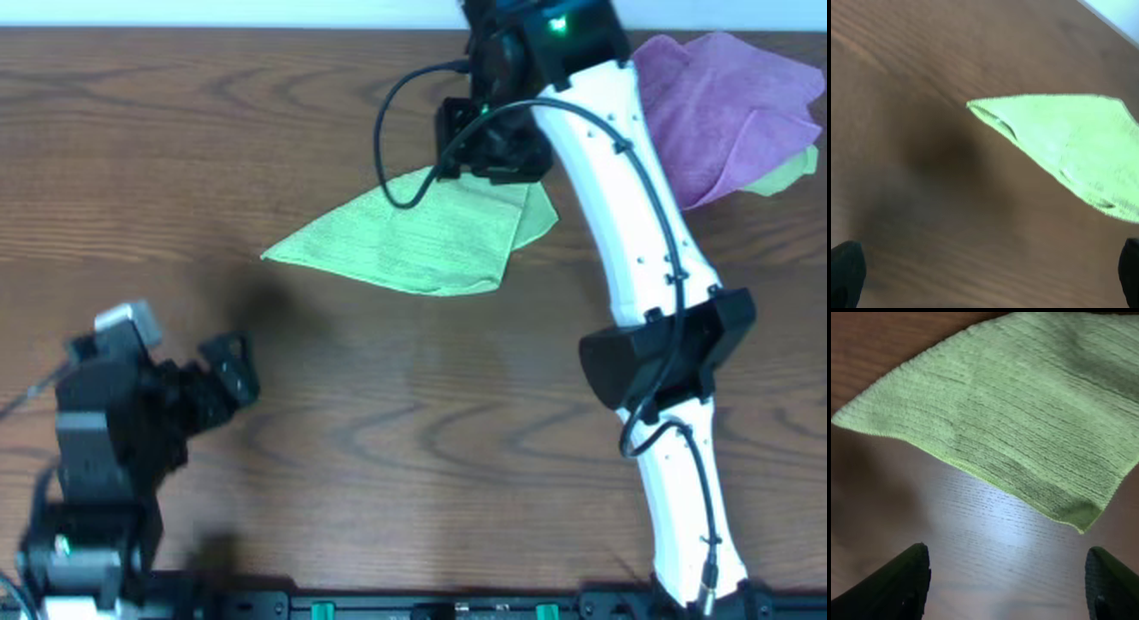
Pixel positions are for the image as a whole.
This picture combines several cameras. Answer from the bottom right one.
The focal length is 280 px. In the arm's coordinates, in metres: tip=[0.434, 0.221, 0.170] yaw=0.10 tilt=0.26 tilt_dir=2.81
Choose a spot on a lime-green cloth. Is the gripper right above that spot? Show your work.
Lime-green cloth: at (1060, 407)
Spot straight below the gripper: (1052, 446)
Gap right in the picture ≈ 0.006 m
Gap up in the picture ≈ 0.036 m
Picture right, in the arm's axes = (cos(yaw), sin(yaw)) = (cos(0.10), sin(0.10)) = (0.995, 0.100)
Picture up, in the arm's axes = (-sin(yaw), cos(yaw)) = (-0.100, 0.995)
Move = gap right × picture right + gap up × picture up = 0.006 × (0.995, 0.100) + 0.036 × (-0.100, 0.995) = (0.002, 0.036) m
Target = tip + move = (0.434, 0.221) + (0.002, 0.036) = (0.436, 0.257) m
Length of the move = √(0.002² + 0.036²) = 0.036 m
Lined up (within 0.02 m)? 0.036 ≥ 0.02, so no
